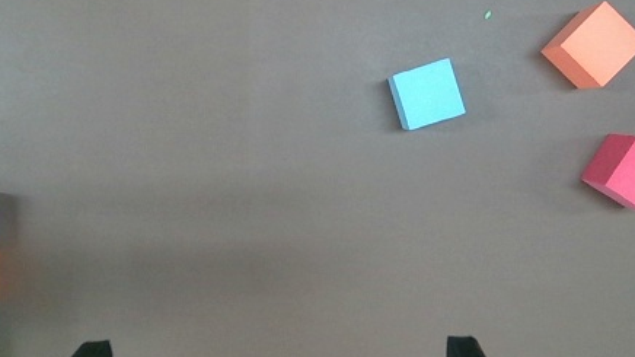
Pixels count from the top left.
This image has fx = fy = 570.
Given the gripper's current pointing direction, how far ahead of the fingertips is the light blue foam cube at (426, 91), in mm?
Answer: 407
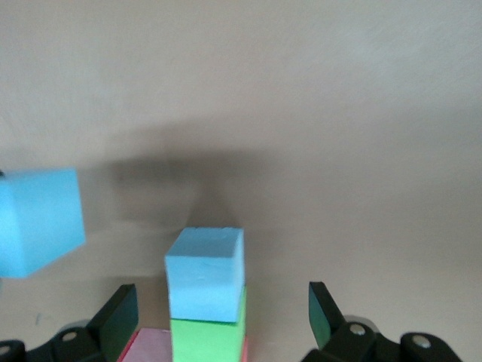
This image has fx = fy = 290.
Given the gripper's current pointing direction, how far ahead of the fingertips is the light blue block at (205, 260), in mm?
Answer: 63
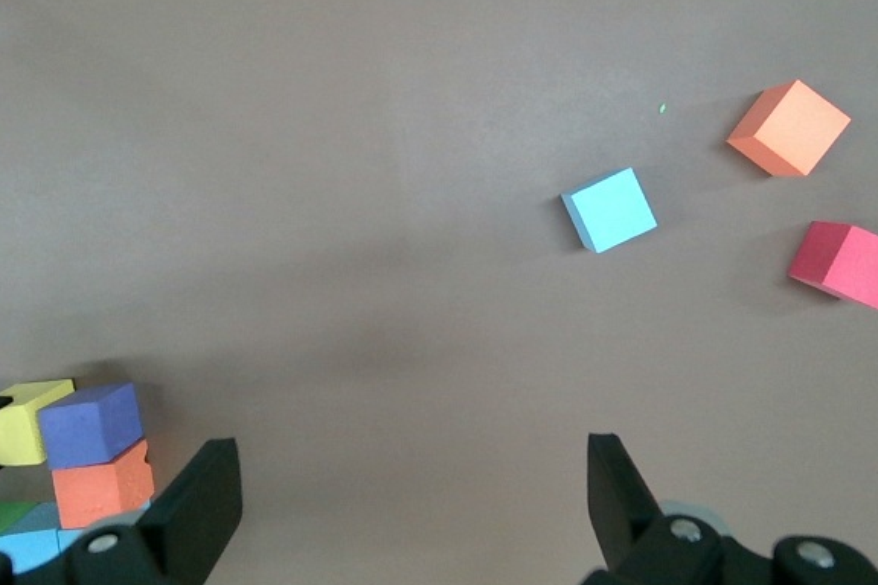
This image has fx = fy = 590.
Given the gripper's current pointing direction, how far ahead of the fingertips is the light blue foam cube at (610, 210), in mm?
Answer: 360
